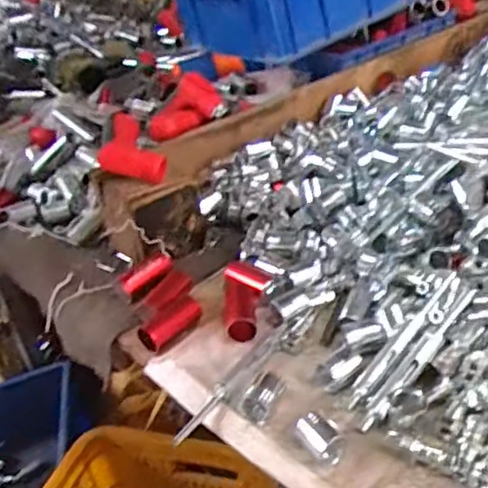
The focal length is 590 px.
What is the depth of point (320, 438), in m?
0.439
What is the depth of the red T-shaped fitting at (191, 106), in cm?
78.7
